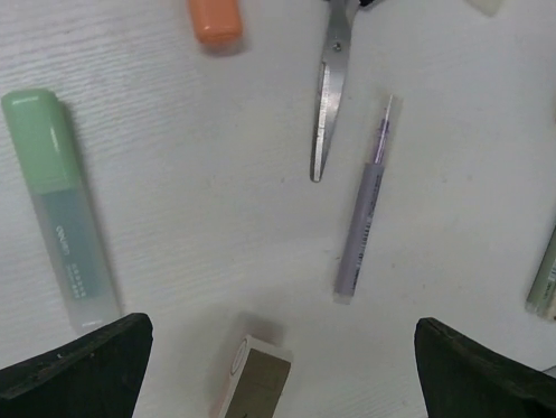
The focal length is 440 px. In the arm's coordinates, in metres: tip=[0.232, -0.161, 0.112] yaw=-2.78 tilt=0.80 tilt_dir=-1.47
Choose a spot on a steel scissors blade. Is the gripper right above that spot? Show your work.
Steel scissors blade: at (337, 48)
Where the gripper would land: (240, 284)
Gap right in the image: about 0.051 m
Gap up in the image: about 0.126 m
Image right, in the arm's axes = (cos(yaw), sin(yaw)) = (cos(-2.78), sin(-2.78)) = (-0.935, -0.354)
Image up, in the arm's axes = (-sin(yaw), cos(yaw)) = (0.354, -0.935)
Move = gap right * image right + gap up * image up = 0.051 * (-0.935, -0.354) + 0.126 * (0.354, -0.935) = (-0.003, -0.136) m
Target = tip + move = (0.232, -0.161) + (-0.003, -0.136) = (0.229, -0.297) m
Distance to move = sqrt((-0.003)^2 + (-0.136)^2) = 0.136 m
Lined up (within 0.02 m)? 0.136 >= 0.02, so no
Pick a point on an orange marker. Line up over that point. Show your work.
Orange marker: at (215, 16)
Where the gripper would land: (240, 284)
Gap right in the image: about -0.013 m
Gap up in the image: about 0.131 m
Image right, in the arm's axes = (cos(yaw), sin(yaw)) = (cos(-2.78), sin(-2.78)) = (-0.935, -0.354)
Image up, in the arm's axes = (-sin(yaw), cos(yaw)) = (0.354, -0.935)
Move = gap right * image right + gap up * image up = -0.013 * (-0.935, -0.354) + 0.131 * (0.354, -0.935) = (0.059, -0.118) m
Target = tip + move = (0.232, -0.161) + (0.059, -0.118) = (0.291, -0.279) m
Distance to move = sqrt(0.059^2 + (-0.118)^2) = 0.132 m
Lined up before moving (within 0.02 m)? 0.132 >= 0.02, so no
